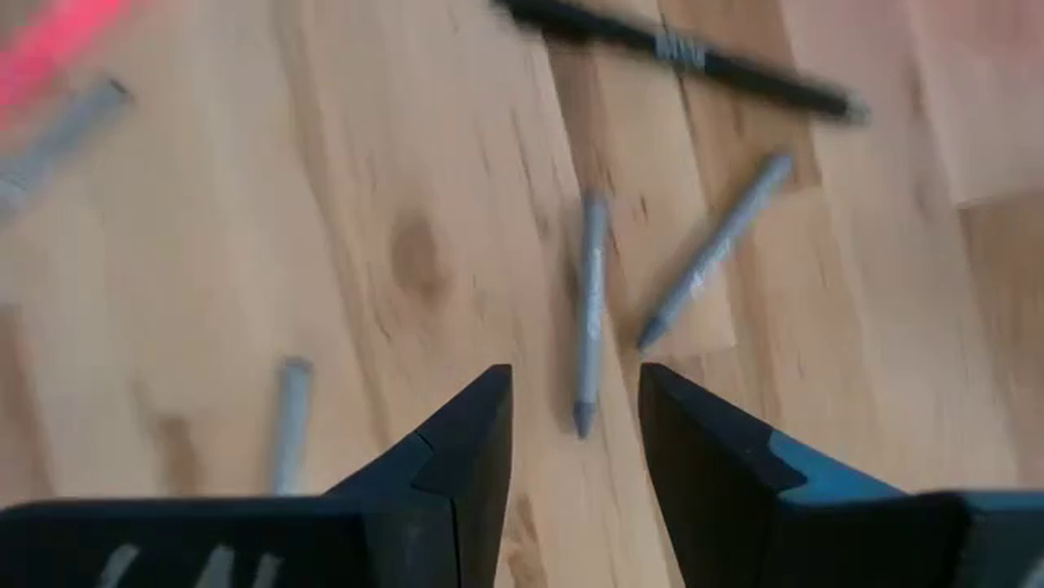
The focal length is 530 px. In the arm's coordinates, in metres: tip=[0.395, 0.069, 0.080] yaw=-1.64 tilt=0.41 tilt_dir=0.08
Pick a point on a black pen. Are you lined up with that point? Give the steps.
Black pen: pixel (744, 79)
Spot straight below the gripper: (577, 356)
Offset right in the picture ≈ 0.060 m
Offset up in the picture ≈ 0.100 m
Picture right, in the arm's axes = (cos(yaw), sin(yaw)) = (cos(-1.64), sin(-1.64)) = (-0.069, -0.998)
Picture up, in the arm's axes = (-sin(yaw), cos(yaw)) = (0.998, -0.069)
Move = offset right × picture right + offset up × picture up = 0.060 × (-0.069, -0.998) + 0.100 × (0.998, -0.069) = (0.096, -0.067) m
New position = tip + move = (0.395, 0.069) + (0.096, -0.067) = (0.491, 0.002) m
Length of the move = √(0.096² + (-0.067)²) = 0.117 m
Lined up (within 0.02 m)? 0.117 ≥ 0.02, so no
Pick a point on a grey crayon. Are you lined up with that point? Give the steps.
Grey crayon: pixel (777, 165)
Spot straight below the gripper: (577, 356)
Offset right in the picture ≈ 0.072 m
Offset up in the picture ≈ 0.069 m
Picture right, in the arm's axes = (cos(yaw), sin(yaw)) = (cos(-1.64), sin(-1.64)) = (-0.069, -0.998)
Picture up, in the arm's axes = (-sin(yaw), cos(yaw)) = (0.998, -0.069)
Move = offset right × picture right + offset up × picture up = 0.072 × (-0.069, -0.998) + 0.069 × (0.998, -0.069) = (0.064, -0.077) m
New position = tip + move = (0.395, 0.069) + (0.064, -0.077) = (0.459, -0.008) m
Length of the move = √(0.064² + (-0.077)²) = 0.100 m
Lined up (within 0.02 m)? 0.100 ≥ 0.02, so no
